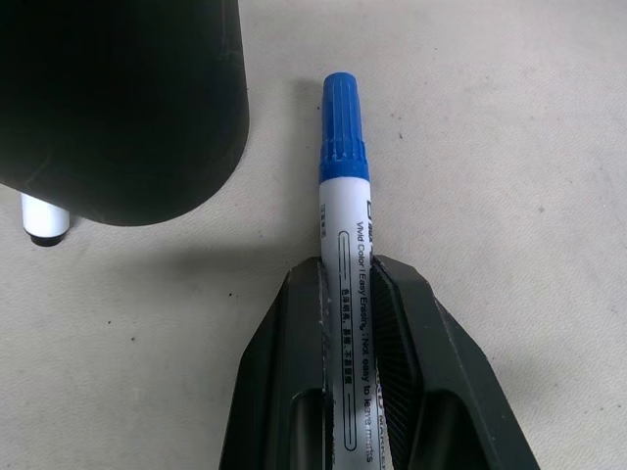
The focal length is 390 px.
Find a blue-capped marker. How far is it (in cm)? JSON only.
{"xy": [342, 148], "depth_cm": 10.1}
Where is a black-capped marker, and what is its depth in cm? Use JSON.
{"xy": [45, 218], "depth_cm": 9.8}
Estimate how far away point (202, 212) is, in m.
0.11
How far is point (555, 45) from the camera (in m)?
0.14
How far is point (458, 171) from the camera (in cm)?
12.0
